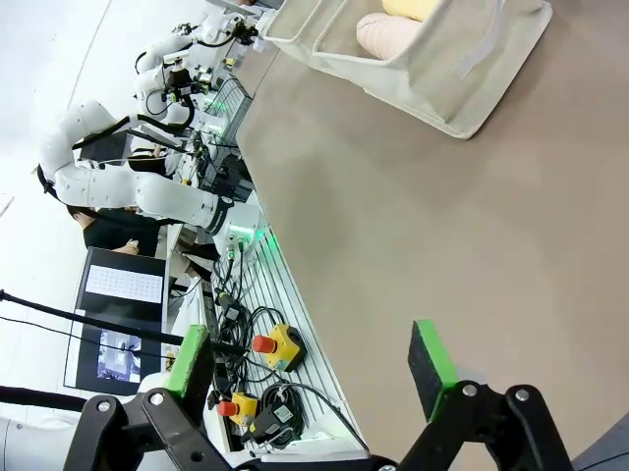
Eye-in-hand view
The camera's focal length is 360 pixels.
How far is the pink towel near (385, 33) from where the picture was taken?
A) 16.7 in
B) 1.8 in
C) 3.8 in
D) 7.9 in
A)
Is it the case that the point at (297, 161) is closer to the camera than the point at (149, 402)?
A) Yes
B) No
B)
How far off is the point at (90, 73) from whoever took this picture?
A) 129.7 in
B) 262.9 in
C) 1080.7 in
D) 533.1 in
A)
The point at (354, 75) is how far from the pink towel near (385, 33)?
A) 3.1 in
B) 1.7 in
A)
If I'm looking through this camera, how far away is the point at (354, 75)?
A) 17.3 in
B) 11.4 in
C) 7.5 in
A)
